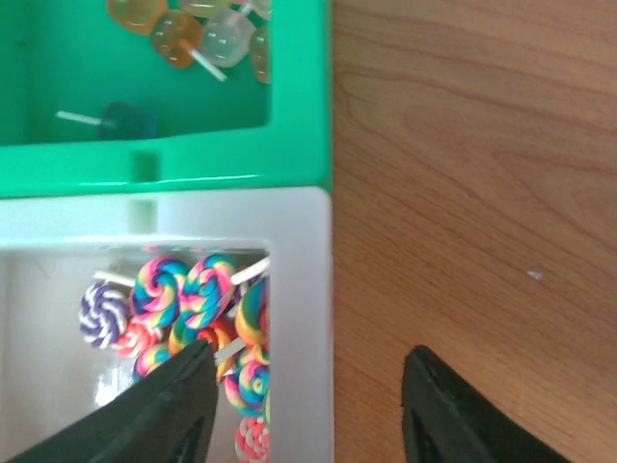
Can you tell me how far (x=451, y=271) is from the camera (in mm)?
134

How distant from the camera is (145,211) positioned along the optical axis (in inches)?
2.82

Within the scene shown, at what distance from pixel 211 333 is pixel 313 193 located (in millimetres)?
83

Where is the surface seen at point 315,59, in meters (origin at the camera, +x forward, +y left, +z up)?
(0.068, -0.001, 0.031)

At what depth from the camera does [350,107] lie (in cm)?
14.6

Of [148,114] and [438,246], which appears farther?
[148,114]

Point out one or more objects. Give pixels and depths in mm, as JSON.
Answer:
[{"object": "white bin", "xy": [299, 222], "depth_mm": 66}, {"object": "green bin", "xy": [193, 154], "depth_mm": 71}]

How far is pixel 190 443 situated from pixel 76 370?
4.17 inches

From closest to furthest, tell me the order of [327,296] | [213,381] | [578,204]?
[327,296]
[213,381]
[578,204]

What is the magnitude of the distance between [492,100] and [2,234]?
151mm

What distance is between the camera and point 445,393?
0.07 metres

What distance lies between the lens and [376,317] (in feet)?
0.45

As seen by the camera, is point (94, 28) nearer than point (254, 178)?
No

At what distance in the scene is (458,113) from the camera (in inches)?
5.44

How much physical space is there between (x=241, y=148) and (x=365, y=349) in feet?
0.32

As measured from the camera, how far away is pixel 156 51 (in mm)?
157

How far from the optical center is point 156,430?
64mm

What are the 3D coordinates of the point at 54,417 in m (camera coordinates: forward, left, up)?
(0.159, 0.108, -0.079)
